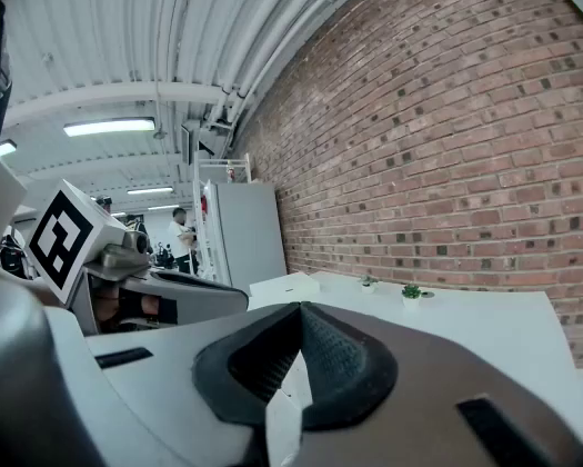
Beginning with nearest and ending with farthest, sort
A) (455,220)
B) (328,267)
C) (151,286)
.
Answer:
(151,286) < (455,220) < (328,267)

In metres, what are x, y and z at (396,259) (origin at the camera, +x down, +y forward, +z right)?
(0.134, 0.730, 0.509)

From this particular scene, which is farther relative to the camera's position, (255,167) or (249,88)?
(255,167)

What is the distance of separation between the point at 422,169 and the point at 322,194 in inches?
24.85

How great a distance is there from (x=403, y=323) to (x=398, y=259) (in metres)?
0.350

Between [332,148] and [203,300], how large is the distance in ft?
3.472

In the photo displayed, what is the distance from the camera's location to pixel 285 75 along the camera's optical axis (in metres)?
1.186

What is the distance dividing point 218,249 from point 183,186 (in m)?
3.763

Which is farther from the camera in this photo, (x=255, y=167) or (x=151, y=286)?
(x=255, y=167)

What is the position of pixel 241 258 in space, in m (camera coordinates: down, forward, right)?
(0.201, 1.313, -0.398)

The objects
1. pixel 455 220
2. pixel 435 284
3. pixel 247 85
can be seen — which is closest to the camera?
pixel 455 220

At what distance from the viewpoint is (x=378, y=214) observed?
77.9 cm

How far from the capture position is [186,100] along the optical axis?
1.489 m

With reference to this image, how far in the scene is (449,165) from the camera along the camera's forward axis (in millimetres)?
465

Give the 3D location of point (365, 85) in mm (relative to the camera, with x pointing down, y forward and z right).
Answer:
(-785, 650, 393)

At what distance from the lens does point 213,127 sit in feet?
6.862

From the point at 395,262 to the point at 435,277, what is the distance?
19.9 cm

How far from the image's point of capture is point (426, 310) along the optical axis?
0.471 m

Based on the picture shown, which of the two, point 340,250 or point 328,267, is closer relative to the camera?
point 340,250

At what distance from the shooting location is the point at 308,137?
1.106 meters

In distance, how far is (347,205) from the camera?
93.5 centimetres

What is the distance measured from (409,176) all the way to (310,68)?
1118mm

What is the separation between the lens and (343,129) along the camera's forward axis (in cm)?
84.3
